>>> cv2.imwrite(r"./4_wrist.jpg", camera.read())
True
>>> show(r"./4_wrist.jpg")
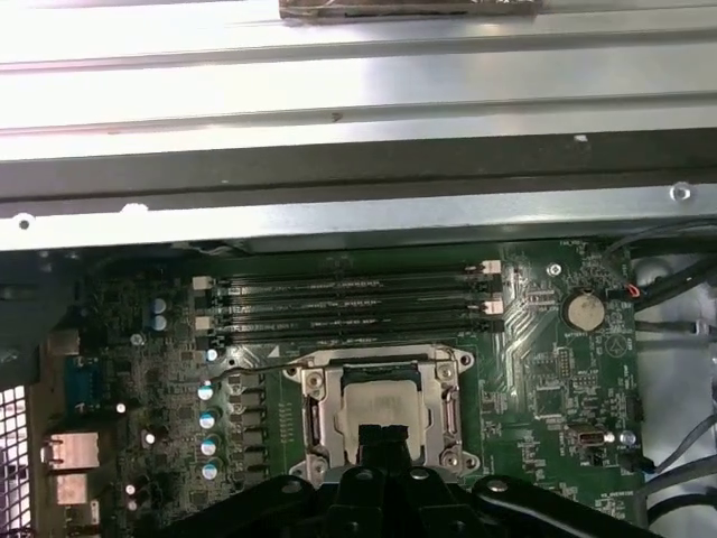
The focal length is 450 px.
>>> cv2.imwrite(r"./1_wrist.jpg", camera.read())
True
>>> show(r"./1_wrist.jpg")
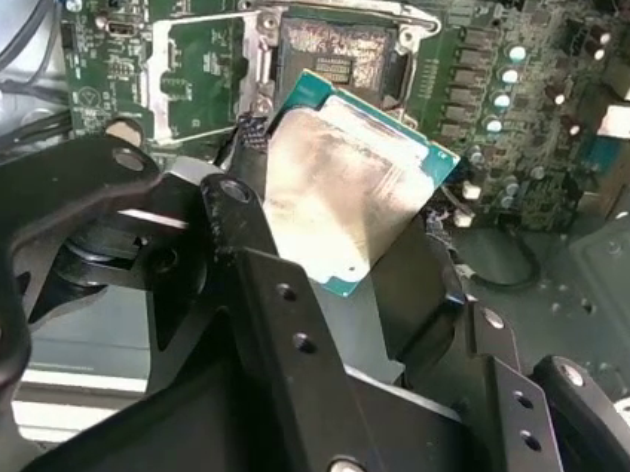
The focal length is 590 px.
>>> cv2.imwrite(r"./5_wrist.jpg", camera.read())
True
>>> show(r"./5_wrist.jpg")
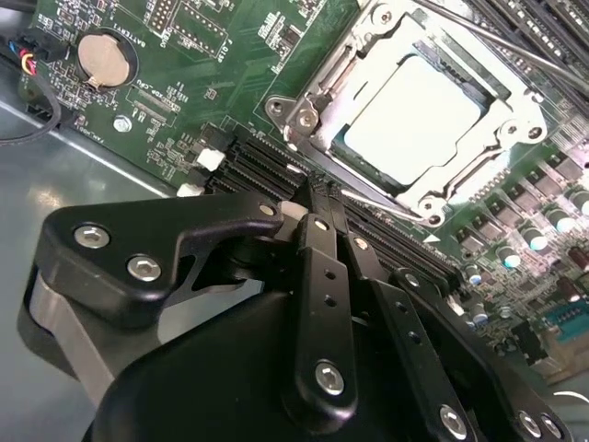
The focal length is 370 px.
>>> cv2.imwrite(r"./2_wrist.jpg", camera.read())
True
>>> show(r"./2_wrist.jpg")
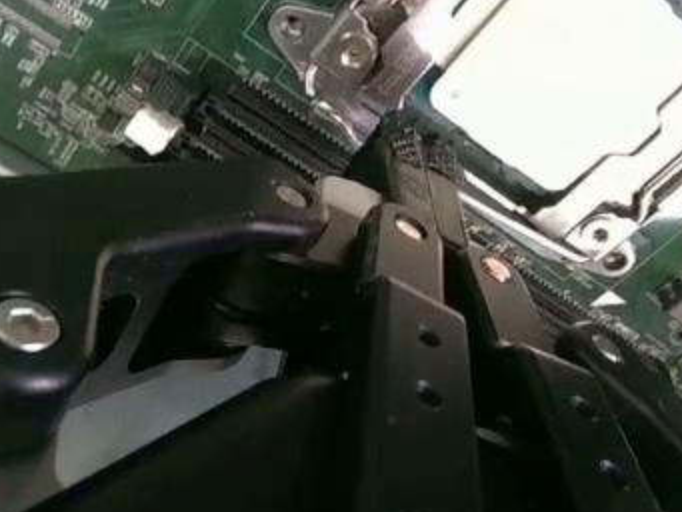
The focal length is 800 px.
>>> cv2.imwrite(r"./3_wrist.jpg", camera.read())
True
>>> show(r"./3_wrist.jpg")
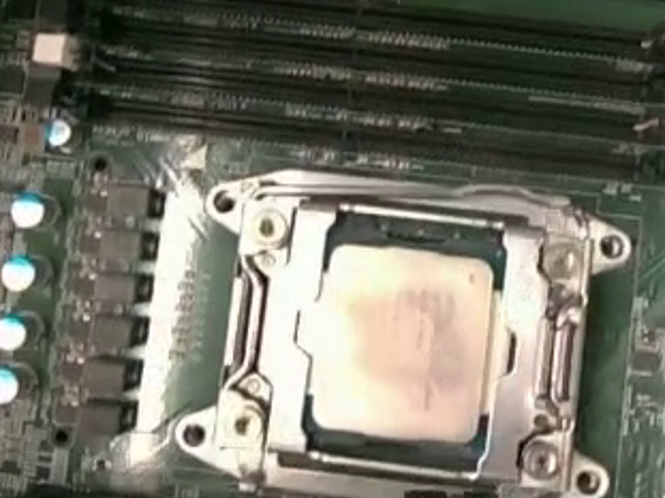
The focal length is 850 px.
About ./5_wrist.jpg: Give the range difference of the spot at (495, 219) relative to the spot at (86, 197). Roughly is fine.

Approx. 28 millimeters

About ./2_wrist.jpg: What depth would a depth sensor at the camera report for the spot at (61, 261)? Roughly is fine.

Approx. 79 millimeters

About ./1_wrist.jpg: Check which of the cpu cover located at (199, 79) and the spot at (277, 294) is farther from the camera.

The cpu cover located at (199, 79)

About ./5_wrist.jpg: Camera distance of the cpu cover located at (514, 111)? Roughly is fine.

Approx. 144 millimeters

